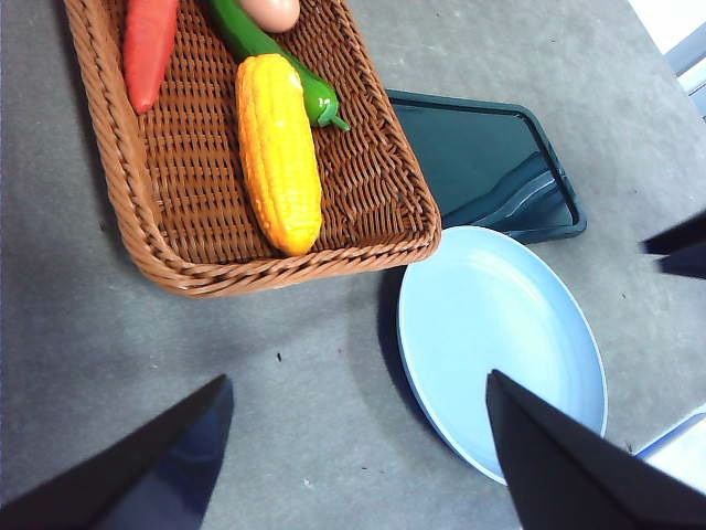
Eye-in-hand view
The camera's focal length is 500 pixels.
Which sits closer to the camera, the spot at pixel (652, 459) or the spot at pixel (318, 493), in this frame?
1) the spot at pixel (318, 493)
2) the spot at pixel (652, 459)
1) the spot at pixel (318, 493)
Of the spot at pixel (138, 345) and the spot at pixel (514, 390), which one is farther from the camera?
1) the spot at pixel (514, 390)
2) the spot at pixel (138, 345)
2) the spot at pixel (138, 345)
What's the distance to the spot at pixel (59, 107) from the camera position?
1) 25 inches
2) 12 inches
2) 12 inches
Estimate depth: the spot at pixel (519, 389).
1) 9 inches
2) 4 inches
3) 2 inches
2) 4 inches
